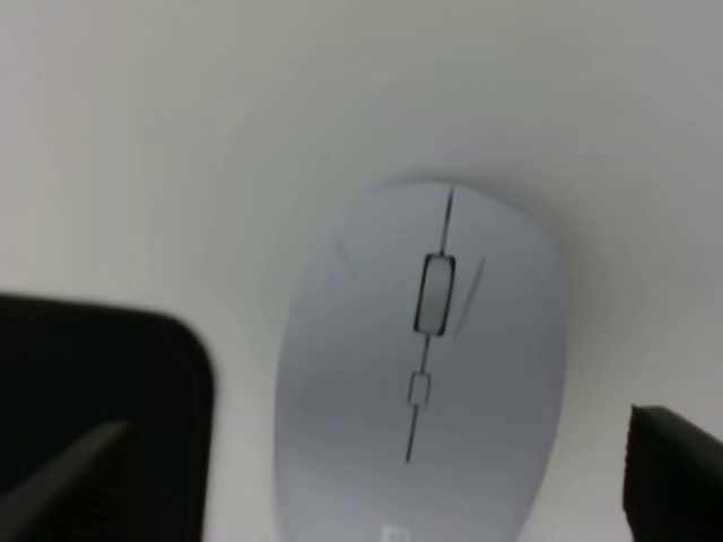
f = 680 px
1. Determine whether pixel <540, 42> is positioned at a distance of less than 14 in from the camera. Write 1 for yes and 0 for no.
1
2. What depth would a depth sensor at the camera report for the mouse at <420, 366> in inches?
approximately 6.2 in
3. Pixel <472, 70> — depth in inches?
approximately 6.3 in
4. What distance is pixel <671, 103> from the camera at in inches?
approximately 6.2 in
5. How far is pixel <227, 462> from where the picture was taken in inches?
approximately 6.9 in
